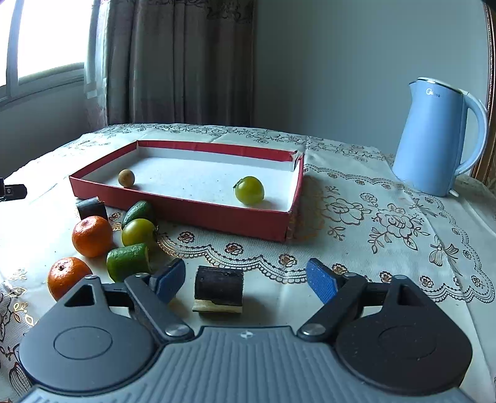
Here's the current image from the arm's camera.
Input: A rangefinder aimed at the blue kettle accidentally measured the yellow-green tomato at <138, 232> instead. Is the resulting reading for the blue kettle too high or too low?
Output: too low
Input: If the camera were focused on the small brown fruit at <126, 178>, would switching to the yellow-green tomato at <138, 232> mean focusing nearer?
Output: yes
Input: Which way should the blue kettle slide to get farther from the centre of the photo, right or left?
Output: right
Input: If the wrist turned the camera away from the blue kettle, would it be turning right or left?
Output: left
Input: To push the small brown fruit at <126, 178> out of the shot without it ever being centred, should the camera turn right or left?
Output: right
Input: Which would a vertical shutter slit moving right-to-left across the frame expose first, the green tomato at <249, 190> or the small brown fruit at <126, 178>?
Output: the green tomato
